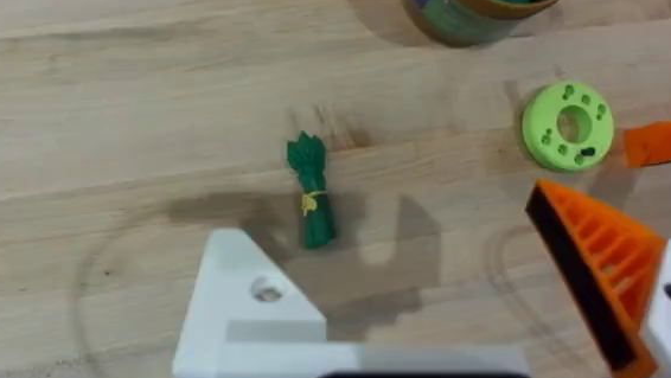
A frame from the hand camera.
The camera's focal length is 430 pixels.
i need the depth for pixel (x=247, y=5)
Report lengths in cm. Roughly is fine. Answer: ~42 centimeters.
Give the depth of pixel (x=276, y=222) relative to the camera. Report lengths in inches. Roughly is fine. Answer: ~15 inches.
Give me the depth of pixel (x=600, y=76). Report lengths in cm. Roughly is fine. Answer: ~47 centimeters.
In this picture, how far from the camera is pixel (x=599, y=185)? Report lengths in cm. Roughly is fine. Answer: ~45 centimeters.
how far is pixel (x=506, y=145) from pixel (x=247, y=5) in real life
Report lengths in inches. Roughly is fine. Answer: ~11 inches.
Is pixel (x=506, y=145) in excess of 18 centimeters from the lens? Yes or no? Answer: Yes.
